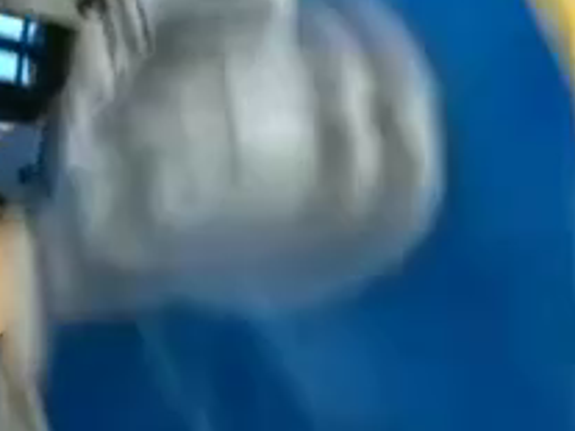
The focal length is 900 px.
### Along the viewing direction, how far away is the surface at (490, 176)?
roughly 5.8 centimetres

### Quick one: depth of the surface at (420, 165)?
roughly 5.8 centimetres

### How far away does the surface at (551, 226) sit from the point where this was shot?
roughly 5.7 centimetres

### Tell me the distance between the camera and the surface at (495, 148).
roughly 5.8 centimetres

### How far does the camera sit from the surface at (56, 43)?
roughly 18.5 centimetres

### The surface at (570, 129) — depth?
roughly 5.8 centimetres

